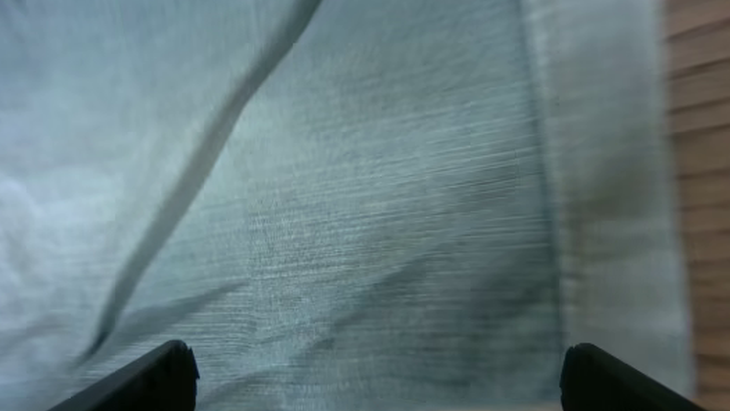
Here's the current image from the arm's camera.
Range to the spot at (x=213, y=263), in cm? 20.4 centimetres
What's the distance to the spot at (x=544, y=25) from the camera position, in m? 0.146 metres
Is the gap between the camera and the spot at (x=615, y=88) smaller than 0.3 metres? Yes
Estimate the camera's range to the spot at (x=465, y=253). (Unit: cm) 16.3 centimetres
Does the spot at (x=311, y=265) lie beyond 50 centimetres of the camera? No
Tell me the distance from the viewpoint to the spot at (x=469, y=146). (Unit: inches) 6.2 inches
